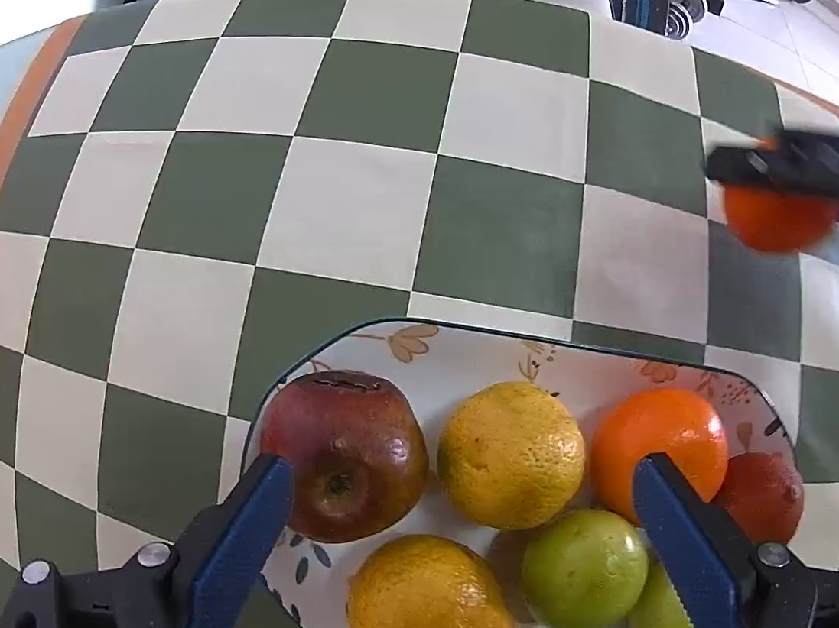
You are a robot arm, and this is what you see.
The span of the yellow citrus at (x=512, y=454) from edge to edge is 2.1 in.
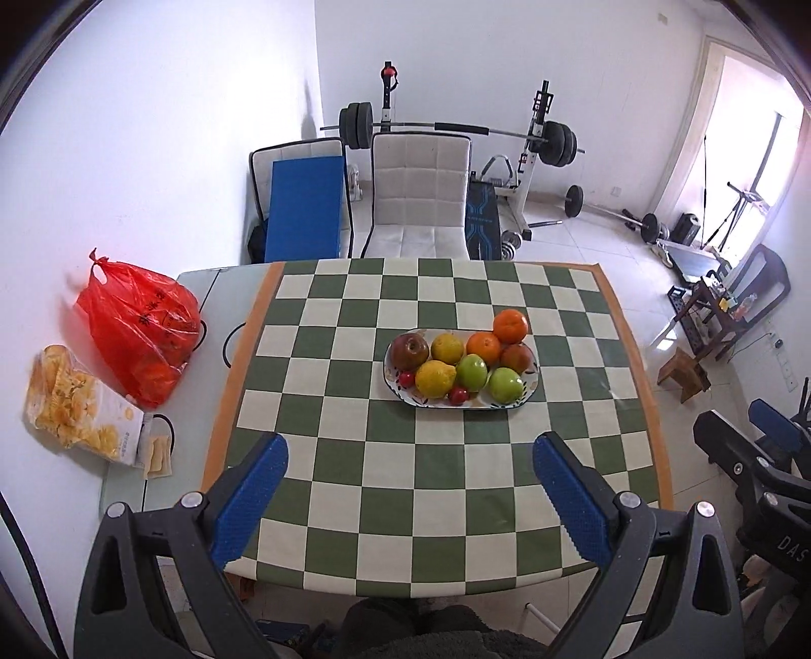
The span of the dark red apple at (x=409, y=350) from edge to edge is 2.5 in.
